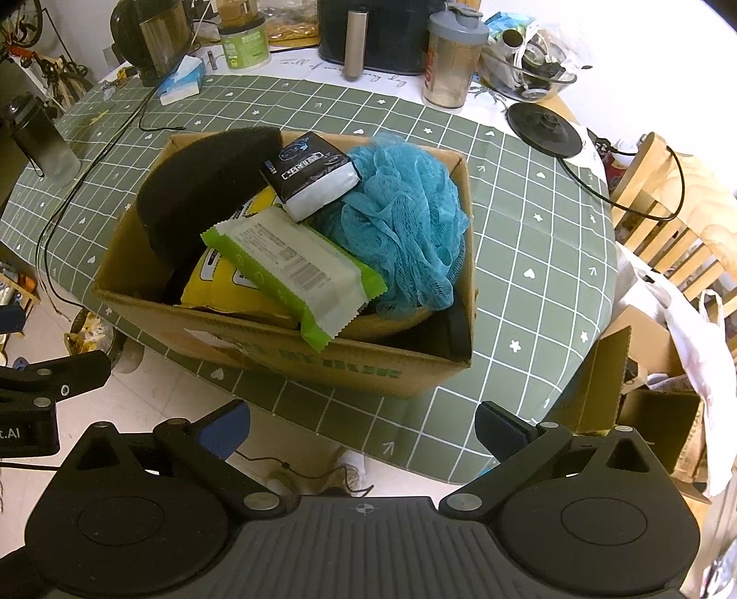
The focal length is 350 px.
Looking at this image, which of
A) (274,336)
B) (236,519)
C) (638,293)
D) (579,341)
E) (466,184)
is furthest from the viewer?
(638,293)

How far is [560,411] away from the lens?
0.454 metres

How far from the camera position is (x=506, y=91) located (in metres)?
0.497

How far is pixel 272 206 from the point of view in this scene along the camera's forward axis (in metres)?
0.213

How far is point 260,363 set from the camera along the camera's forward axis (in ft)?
0.925

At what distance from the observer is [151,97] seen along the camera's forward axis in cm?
51.7

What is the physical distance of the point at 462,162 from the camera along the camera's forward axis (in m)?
0.226

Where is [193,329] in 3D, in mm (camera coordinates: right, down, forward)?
(-116, 7, 215)

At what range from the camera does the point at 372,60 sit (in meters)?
0.491

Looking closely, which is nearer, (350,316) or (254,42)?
(350,316)

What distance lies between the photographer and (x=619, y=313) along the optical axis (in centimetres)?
43.0

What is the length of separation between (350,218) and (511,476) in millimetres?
163

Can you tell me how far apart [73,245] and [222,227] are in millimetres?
407

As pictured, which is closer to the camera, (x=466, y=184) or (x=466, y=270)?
(x=466, y=270)

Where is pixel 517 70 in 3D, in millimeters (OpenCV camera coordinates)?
(258, -418, 427)

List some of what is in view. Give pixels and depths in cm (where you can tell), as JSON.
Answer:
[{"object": "black tissue pack", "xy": [314, 175], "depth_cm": 18.7}, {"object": "blue mesh bath pouf", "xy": [405, 220]}, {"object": "green-edged wet wipes pack", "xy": [294, 266], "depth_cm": 18.6}, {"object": "cardboard box", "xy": [321, 365]}, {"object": "yellow pack", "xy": [220, 286], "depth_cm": 20.1}, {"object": "black foam sponge", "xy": [203, 185], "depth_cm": 19.6}]

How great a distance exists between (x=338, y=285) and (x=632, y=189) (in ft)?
1.790
